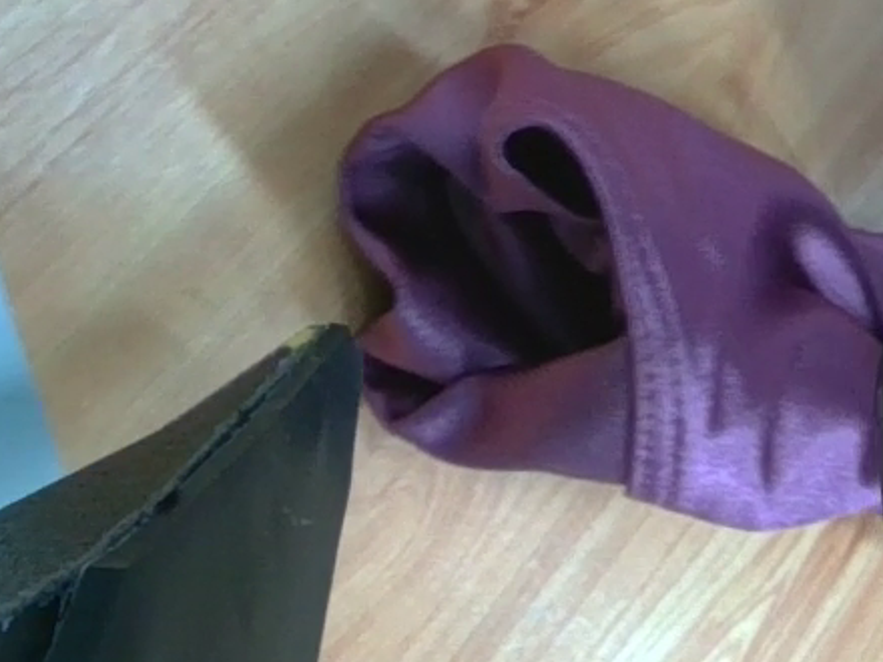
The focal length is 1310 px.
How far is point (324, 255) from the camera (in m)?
0.180
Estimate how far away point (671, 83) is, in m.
0.223
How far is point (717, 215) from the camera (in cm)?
19.9
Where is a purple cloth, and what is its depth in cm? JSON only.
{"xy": [635, 325], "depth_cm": 17.8}
